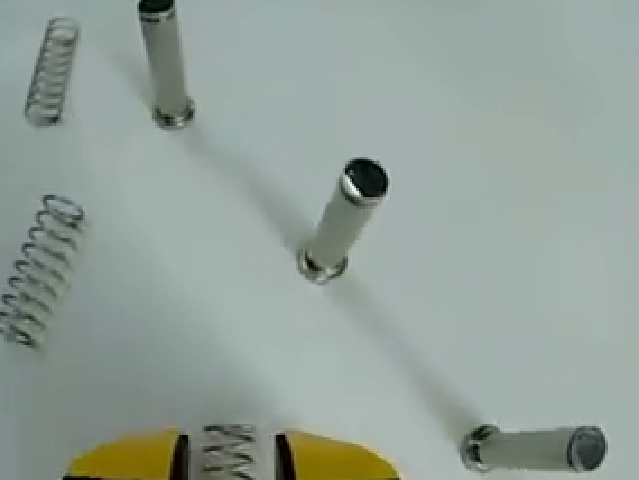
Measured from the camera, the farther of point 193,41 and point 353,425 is point 193,41.
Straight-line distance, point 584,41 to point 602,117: 0.067 metres.
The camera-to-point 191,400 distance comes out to 0.139 metres.
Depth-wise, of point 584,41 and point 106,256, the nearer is point 106,256.
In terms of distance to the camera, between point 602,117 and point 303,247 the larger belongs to point 602,117.
